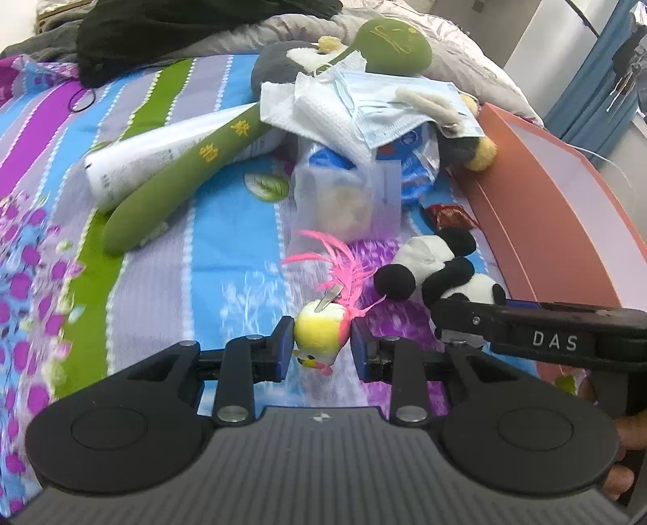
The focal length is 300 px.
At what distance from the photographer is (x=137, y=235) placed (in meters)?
0.215

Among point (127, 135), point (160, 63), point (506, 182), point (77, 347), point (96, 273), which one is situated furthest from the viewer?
point (160, 63)

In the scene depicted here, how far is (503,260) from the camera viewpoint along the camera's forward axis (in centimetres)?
31.2

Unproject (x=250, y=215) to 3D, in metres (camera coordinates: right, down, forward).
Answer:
(-0.066, -0.035, 0.267)

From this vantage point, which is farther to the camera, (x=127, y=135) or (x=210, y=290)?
(x=127, y=135)

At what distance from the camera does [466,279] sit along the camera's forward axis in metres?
0.192

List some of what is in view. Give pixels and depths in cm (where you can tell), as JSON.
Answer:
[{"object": "white tube", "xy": [162, 158], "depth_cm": 23.0}, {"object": "clear plastic bag", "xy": [344, 194]}, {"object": "orange box", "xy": [566, 210], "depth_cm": 22.6}, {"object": "face mask", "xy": [404, 105], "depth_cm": 27.2}, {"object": "long green plush", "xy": [190, 174], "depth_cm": 23.0}]

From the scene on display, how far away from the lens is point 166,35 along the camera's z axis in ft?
1.107

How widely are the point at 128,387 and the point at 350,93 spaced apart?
0.293 m

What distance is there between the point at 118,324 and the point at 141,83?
366 millimetres

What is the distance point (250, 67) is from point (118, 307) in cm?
40.4

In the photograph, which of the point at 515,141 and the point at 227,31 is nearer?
the point at 515,141

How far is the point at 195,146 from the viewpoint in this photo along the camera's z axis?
23.3cm

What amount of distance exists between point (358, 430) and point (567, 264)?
0.941ft

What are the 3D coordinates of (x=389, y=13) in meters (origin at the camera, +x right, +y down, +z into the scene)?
(0.227, -0.829, 0.775)

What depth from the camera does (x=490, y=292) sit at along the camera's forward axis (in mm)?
176

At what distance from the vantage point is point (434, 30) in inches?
32.89

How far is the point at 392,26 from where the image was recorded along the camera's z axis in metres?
0.298
